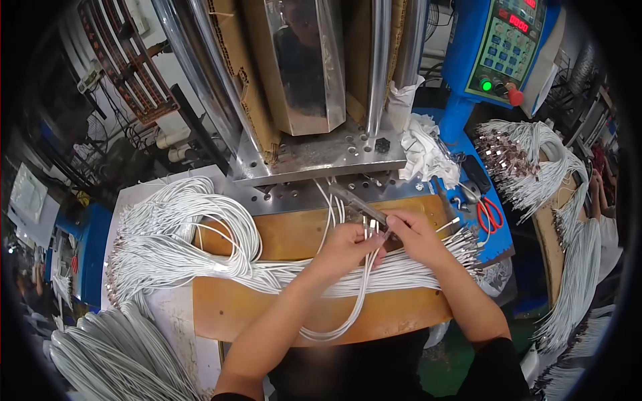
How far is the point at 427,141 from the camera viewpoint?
0.405 metres

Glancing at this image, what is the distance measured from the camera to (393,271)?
32.2 cm

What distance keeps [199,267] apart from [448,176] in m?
0.551

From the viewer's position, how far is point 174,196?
442mm

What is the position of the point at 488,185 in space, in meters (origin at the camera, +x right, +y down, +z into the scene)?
(0.414, -0.039, 0.369)

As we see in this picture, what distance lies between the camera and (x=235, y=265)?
32.4 cm

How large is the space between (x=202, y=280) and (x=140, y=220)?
1.006 feet

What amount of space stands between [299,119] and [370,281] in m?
0.277

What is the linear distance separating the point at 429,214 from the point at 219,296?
0.454 m

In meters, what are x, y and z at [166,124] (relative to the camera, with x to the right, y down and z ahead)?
(-0.913, -0.462, 0.932)

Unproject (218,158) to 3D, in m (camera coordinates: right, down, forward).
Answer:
(-0.225, -0.097, 0.424)

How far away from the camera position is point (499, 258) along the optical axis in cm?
30.4

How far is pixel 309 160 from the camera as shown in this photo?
0.312 meters

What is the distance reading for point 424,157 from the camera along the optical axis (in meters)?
0.409

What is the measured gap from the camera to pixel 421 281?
309 millimetres

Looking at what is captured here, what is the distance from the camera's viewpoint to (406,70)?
0.885 feet
